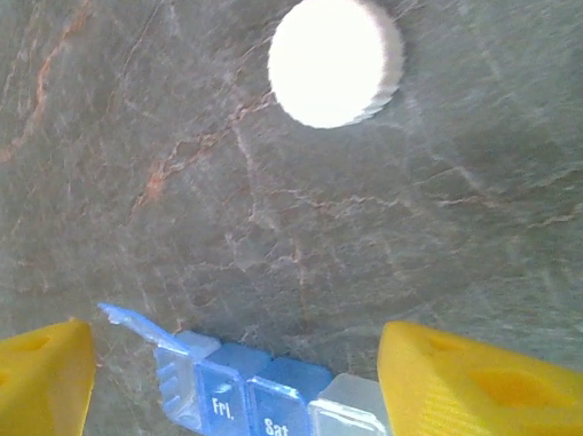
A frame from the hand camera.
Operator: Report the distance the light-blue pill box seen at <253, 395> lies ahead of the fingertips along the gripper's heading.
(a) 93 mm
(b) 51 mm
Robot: b
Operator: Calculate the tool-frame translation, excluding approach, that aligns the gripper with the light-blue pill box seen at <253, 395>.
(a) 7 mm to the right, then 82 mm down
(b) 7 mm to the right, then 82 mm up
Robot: a
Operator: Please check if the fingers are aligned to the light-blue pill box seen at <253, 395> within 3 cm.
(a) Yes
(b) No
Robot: b
